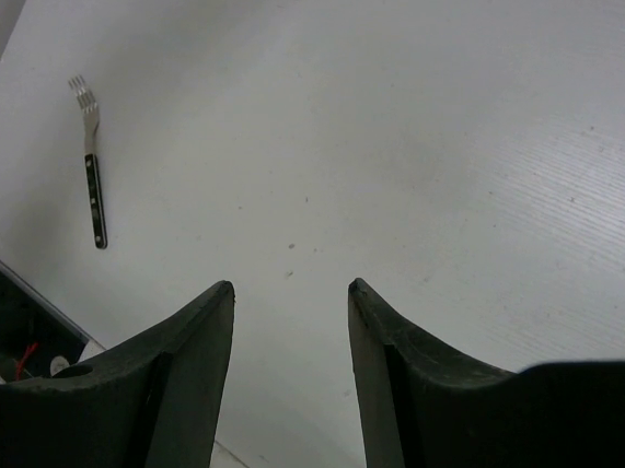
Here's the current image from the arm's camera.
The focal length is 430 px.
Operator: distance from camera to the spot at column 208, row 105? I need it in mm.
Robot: 468 mm or so.
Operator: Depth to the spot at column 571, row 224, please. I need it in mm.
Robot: 338 mm from the camera.
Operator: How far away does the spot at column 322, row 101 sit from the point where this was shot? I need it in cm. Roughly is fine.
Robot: 42 cm from the camera.
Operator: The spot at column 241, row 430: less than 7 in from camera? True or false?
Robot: False
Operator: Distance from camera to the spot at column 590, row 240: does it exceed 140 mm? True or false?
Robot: True
